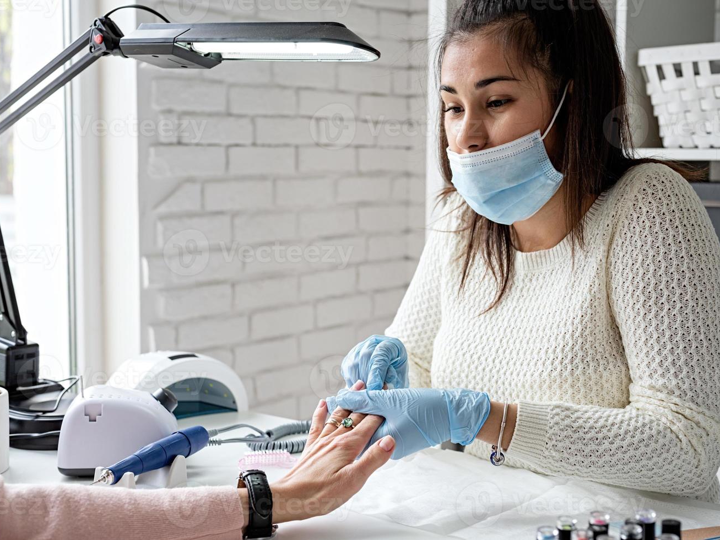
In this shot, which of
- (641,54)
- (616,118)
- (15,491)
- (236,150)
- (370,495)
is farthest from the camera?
(236,150)

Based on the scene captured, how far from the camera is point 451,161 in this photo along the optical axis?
4.53 ft

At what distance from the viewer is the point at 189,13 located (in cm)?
202

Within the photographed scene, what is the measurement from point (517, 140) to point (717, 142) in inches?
22.9

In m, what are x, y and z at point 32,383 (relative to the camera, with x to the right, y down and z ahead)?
(-0.58, 0.20, 1.42)

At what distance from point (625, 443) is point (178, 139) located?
136cm

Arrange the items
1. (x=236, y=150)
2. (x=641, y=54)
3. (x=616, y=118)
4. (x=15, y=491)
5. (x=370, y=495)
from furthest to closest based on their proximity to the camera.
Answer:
1. (x=236, y=150)
2. (x=641, y=54)
3. (x=616, y=118)
4. (x=370, y=495)
5. (x=15, y=491)

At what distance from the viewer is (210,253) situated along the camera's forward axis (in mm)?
2125

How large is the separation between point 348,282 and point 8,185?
3.46 ft

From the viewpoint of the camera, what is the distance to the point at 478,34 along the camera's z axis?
4.33ft

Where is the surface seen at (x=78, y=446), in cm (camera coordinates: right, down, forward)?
(-40, 25, 114)

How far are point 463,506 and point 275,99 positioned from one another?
1.48 m

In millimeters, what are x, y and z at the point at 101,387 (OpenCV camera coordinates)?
(-389, 177, 1206)

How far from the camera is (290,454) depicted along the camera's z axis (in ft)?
4.16

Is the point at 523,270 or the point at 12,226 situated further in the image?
the point at 12,226

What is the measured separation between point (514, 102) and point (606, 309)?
37cm

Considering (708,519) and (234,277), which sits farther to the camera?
(234,277)

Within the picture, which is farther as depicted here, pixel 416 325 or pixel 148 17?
pixel 148 17

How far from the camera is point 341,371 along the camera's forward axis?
1404 mm

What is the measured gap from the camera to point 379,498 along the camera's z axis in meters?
1.10

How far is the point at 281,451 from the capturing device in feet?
4.10

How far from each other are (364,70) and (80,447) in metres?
1.69

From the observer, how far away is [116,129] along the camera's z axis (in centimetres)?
197
